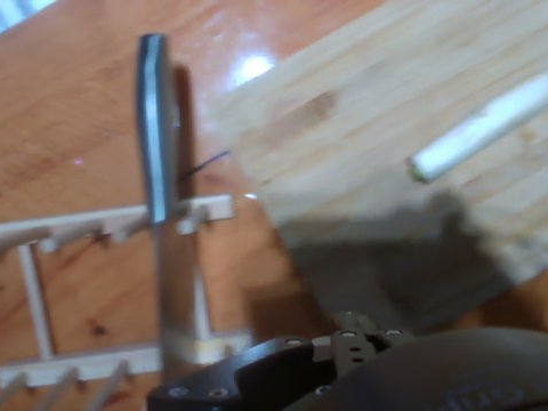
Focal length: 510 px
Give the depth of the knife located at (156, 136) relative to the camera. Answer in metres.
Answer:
0.319 m
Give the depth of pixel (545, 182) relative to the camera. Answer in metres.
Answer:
0.408 m
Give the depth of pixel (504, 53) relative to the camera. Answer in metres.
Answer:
0.399 m
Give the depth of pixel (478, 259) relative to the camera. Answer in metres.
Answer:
0.413 m
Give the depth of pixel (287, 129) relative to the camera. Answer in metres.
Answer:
0.402 m
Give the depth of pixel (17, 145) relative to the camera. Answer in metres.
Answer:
0.419 m
